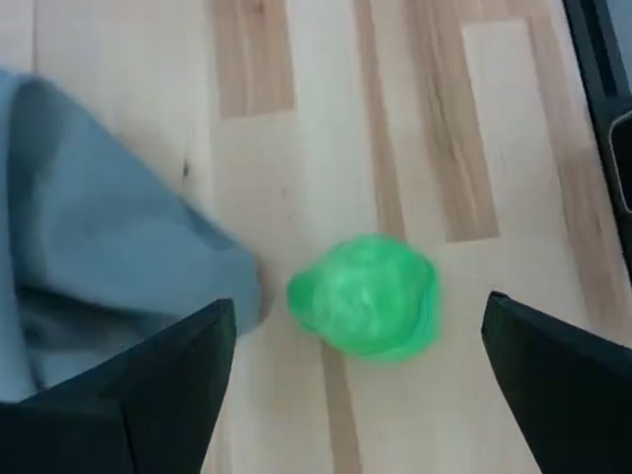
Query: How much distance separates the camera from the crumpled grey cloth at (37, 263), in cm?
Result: 14.7 centimetres
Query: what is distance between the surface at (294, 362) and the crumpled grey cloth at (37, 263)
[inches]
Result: 4.2 inches
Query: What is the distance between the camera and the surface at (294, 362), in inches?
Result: 7.4 inches
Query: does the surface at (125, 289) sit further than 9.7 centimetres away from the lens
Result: yes
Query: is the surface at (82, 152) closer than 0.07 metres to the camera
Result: no
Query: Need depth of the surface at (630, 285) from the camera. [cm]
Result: 18.8 centimetres
